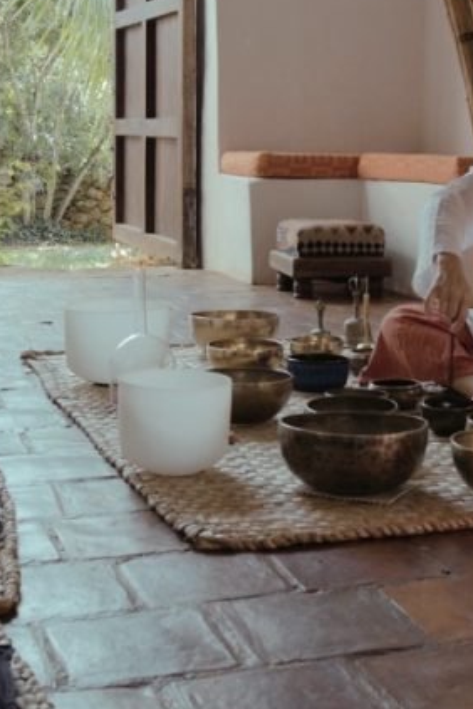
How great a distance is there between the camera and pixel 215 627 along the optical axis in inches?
60.3

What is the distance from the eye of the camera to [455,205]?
266 cm

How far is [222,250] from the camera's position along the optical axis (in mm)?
5652

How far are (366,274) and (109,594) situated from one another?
340cm

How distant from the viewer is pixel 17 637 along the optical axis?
1.49m

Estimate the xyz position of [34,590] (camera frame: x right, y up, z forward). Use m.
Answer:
(-0.26, -0.30, 1.65)

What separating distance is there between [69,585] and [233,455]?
0.66 m

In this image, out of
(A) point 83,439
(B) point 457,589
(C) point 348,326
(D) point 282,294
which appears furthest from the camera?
(D) point 282,294

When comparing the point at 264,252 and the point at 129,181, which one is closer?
the point at 264,252

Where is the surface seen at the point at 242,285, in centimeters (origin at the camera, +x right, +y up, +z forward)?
(2, 28, 519)

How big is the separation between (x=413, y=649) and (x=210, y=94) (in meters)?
4.40

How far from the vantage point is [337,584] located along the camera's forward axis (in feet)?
5.53

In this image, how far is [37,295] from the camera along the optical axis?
4.69 m

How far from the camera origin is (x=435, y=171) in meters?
4.70

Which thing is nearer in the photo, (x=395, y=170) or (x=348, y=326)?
(x=348, y=326)

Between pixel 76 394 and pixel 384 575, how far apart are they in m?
1.23

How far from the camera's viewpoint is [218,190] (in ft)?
18.5

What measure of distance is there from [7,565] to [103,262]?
6.50m

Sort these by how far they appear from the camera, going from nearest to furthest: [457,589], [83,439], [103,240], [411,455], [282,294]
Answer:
[457,589] < [411,455] < [83,439] < [282,294] < [103,240]

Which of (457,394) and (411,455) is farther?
(457,394)

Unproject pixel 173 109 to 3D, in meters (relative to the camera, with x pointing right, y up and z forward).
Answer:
(-0.29, 1.13, 5.89)

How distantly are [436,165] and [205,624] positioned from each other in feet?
11.1

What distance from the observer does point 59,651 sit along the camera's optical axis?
1452 mm
